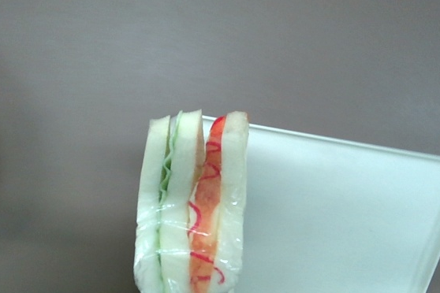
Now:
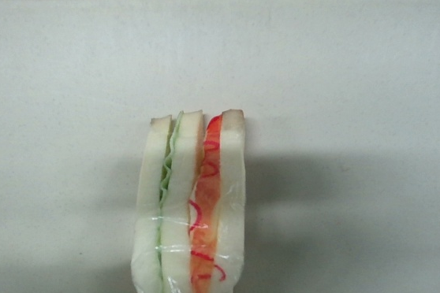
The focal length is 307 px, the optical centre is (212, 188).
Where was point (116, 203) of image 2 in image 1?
[264, 226]
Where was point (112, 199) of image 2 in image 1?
[263, 224]
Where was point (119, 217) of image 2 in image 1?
[264, 233]
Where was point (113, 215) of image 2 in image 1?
[261, 232]
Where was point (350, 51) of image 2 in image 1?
[388, 179]
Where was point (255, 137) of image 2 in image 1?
[336, 209]
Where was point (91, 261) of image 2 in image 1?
[244, 251]
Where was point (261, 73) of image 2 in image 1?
[347, 181]
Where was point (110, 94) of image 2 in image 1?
[278, 178]
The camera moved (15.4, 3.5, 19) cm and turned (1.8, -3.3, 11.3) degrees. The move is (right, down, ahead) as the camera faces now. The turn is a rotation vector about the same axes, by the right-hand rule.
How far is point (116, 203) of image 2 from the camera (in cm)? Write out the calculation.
Match in image 1: (264, 226)
Lens distortion: small
Without the rotation = (264, 226) rotated by (-1.8, 3.3, -11.3) degrees = (290, 223)
Shift in x = 290 - 116 = 174 px
Pixels from centre = 290 - 212 = 78 px
Depth = (focal length · move right - pixels from centre · move ahead) / shift = (307 · 15.4 - 78 · 19) / 174 = (4727.8 - 1482) / 174 = 3245.8 / 174 = 18.7 cm
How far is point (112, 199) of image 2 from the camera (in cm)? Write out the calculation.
Match in image 1: (263, 224)
Lens distortion: small
Without the rotation = (263, 224) rotated by (-1.8, 3.3, -11.3) degrees = (289, 222)
Shift in x = 289 - 112 = 177 px
Pixels from centre = 289 - 212 = 77 px
Depth = (focal length · move right - pixels from centre · move ahead) / shift = (307 · 15.4 - 77 · 19) / 177 = (4727.8 - 1463) / 177 = 3264.8 / 177 = 18.4 cm
